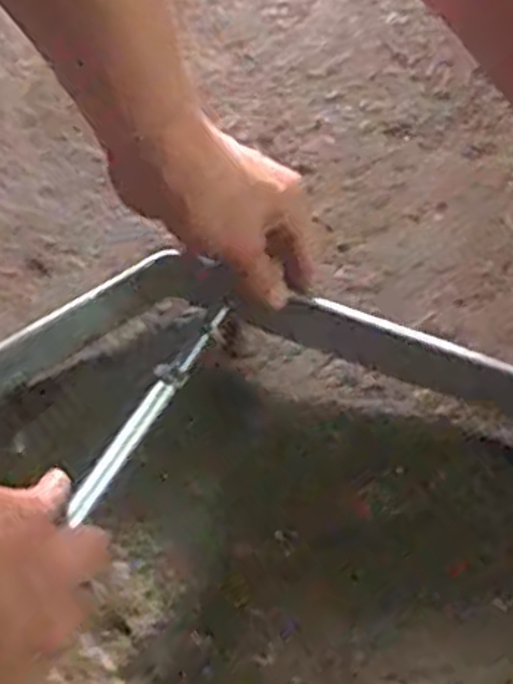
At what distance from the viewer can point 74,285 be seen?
1.958ft

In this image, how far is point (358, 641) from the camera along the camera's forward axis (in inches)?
19.66

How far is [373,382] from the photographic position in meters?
0.575

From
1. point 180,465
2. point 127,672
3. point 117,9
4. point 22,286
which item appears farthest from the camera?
point 22,286

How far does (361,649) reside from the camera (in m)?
0.497

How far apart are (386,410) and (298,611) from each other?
135mm

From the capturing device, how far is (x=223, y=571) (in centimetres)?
50.8

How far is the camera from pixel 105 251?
2.007 feet

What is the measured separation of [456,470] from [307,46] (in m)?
0.386

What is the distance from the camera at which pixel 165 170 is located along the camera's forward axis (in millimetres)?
431

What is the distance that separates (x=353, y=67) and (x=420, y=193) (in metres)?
0.143

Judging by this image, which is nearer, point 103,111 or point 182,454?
point 103,111

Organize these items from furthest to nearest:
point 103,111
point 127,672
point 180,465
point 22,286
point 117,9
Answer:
point 22,286
point 180,465
point 127,672
point 103,111
point 117,9

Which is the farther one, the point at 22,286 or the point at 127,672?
the point at 22,286

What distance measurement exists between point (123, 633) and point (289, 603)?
91 mm

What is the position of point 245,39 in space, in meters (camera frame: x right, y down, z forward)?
(-0.009, -0.260, 0.737)

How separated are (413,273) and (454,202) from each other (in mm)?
75

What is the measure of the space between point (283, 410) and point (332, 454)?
4.0 cm

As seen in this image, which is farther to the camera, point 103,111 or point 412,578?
point 412,578

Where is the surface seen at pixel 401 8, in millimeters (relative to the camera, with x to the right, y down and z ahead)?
(129, -294, 759)

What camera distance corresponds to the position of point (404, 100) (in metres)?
0.708

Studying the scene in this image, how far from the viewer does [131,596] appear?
0.495 metres

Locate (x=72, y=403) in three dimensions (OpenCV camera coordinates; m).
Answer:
(-0.114, 0.037, 0.555)
